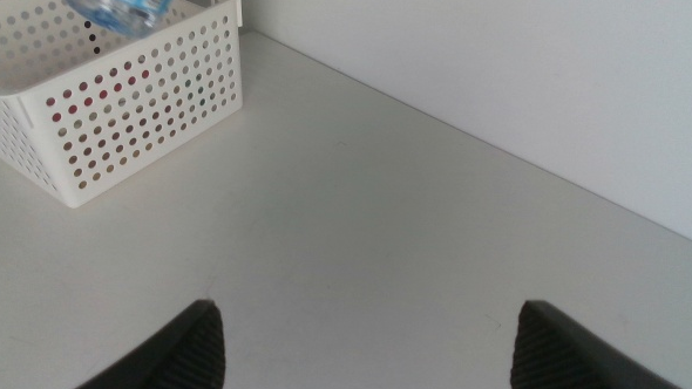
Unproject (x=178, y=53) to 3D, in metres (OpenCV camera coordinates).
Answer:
(-0.172, -0.145, 0.547)

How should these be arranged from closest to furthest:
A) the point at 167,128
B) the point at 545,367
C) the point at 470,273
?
the point at 545,367
the point at 470,273
the point at 167,128

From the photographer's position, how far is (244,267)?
491 mm

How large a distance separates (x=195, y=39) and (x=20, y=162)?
0.22 m

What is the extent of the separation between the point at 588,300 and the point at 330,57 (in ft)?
1.51

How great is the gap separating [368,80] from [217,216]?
0.30 m

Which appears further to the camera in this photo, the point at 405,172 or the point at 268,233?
the point at 405,172

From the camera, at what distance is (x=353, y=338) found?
1.445 feet

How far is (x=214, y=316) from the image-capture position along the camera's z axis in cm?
10.8

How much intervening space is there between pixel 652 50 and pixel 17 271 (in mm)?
596

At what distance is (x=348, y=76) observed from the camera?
743mm

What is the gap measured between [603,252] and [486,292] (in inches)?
5.22

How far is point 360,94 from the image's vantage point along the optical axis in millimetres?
710

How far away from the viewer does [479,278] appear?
0.49 meters

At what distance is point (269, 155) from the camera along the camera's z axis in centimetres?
61.1

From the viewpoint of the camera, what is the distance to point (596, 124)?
0.53 m

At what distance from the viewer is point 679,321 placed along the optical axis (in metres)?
0.46

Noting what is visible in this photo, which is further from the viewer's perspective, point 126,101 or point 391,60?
point 391,60

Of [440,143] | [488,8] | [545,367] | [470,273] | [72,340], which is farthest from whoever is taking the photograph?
[440,143]

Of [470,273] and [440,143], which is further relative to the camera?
[440,143]

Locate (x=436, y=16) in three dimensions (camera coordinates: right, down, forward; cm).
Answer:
(10.0, -19.6, 58.8)

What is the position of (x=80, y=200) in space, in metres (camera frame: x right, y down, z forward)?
(-0.266, 0.006, 0.534)

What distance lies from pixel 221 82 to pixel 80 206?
0.677ft
